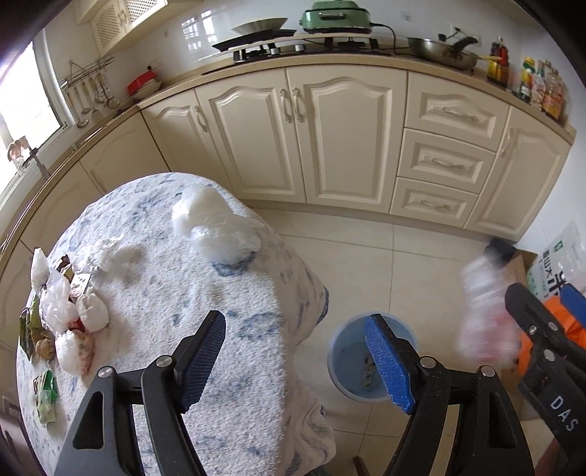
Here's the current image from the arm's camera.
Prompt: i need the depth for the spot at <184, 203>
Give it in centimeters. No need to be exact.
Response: 16 cm

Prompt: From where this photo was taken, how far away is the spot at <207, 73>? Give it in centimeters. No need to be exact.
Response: 65 cm

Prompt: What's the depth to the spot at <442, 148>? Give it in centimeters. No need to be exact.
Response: 64 cm

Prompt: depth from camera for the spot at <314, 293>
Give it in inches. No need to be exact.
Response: 11 in

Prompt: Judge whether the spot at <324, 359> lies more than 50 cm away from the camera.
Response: yes

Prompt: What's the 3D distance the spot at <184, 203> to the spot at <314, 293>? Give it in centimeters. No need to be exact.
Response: 19 cm

